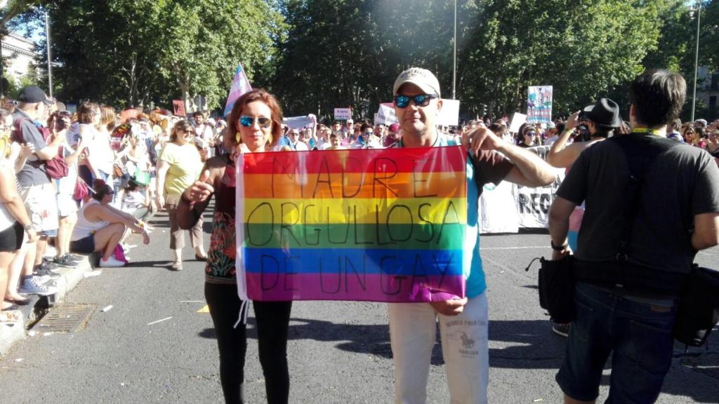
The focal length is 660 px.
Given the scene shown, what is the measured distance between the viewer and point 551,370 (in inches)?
180

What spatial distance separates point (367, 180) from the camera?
296 cm

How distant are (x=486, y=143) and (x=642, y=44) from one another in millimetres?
47002

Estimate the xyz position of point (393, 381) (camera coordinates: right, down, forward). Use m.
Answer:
(0.22, 1.18, 4.32)

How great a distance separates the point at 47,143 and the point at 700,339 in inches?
254

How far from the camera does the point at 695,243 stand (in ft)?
8.68

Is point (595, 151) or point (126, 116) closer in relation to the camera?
point (595, 151)

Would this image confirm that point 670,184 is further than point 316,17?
No

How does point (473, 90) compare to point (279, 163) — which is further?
point (473, 90)

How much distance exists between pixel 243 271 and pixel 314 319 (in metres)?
2.89

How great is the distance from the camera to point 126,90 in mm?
42844

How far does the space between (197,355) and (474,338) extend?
277 centimetres

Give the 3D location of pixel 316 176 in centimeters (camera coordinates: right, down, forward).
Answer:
(-20, -12, 304)

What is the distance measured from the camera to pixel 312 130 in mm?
18125

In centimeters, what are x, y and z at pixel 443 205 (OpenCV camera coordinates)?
(36, 2, 281)

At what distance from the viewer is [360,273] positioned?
2.97m

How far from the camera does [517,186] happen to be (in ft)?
36.3

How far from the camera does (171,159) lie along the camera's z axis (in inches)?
317

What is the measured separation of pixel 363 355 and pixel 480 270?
2.20 metres

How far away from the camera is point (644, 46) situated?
46.0 metres

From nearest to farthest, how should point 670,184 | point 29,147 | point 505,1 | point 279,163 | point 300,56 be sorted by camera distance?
point 670,184, point 279,163, point 29,147, point 505,1, point 300,56

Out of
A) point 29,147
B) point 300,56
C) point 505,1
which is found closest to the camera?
point 29,147

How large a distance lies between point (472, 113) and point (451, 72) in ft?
20.0
